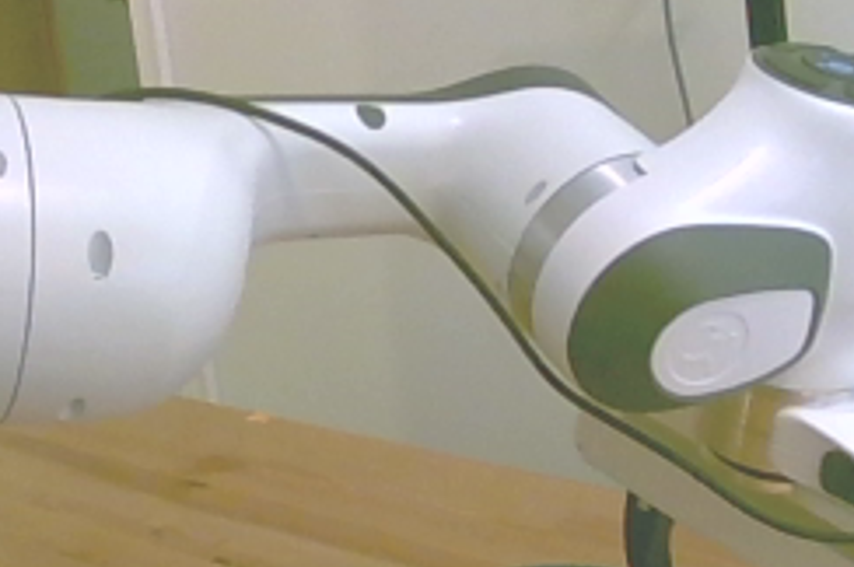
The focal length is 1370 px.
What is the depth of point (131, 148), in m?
0.425
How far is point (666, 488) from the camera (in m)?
0.671
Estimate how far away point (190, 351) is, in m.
0.433
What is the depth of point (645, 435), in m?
0.671
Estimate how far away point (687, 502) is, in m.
0.662
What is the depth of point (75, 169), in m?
0.410
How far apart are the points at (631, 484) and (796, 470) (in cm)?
12.2
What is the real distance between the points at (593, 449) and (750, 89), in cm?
24.5
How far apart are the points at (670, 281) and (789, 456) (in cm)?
13.7
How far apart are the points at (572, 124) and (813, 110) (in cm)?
9.3
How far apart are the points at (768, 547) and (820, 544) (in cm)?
2.9
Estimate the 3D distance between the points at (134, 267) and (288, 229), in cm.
16.3
